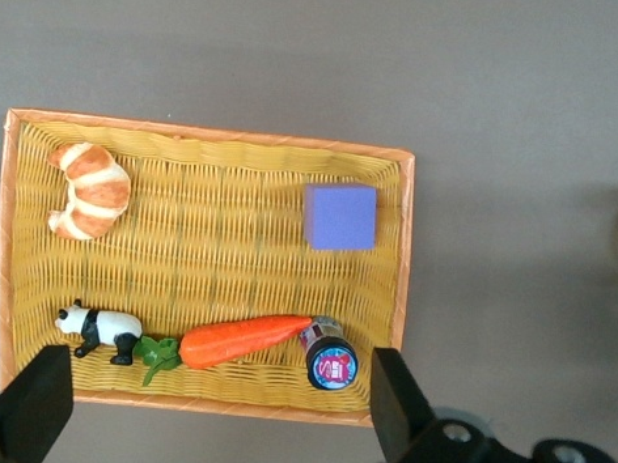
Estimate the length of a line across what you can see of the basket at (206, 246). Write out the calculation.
Physical size ≈ 39.5 cm
Opposite edges: (0, 249), (407, 288)
Apparent size = sqrt((407 - 0)^2 + (288 - 249)^2) = 409 px
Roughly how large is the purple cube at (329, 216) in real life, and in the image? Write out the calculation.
Physical size ≈ 6.6 cm
Opposite edges: (305, 216), (375, 216)
Apparent size = 375 - 305 = 70 px
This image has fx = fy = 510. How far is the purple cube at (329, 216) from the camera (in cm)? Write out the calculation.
Distance = focal length * physical size / apparent size = 510 * 6.6 / 70 = 48.1 cm
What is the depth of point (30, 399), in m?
0.123
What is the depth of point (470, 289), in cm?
57.2
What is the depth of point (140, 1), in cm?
53.2
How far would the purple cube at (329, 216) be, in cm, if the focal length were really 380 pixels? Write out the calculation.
Distance = focal length * physical size / apparent size = 380 * 6.6 / 70 = 35.8 cm
